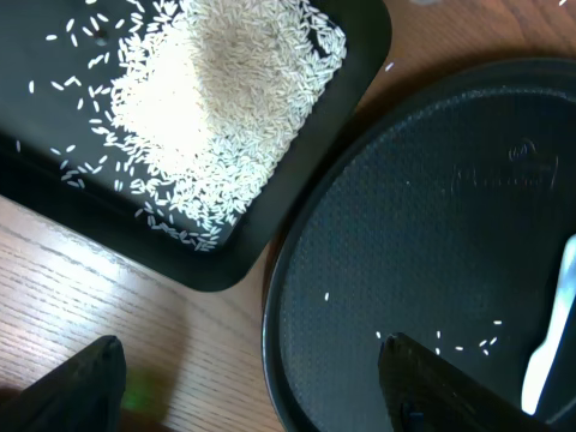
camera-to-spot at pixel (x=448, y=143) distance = 27.8 cm
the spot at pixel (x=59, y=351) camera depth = 25.1 cm
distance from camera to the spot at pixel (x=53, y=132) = 21.4 cm
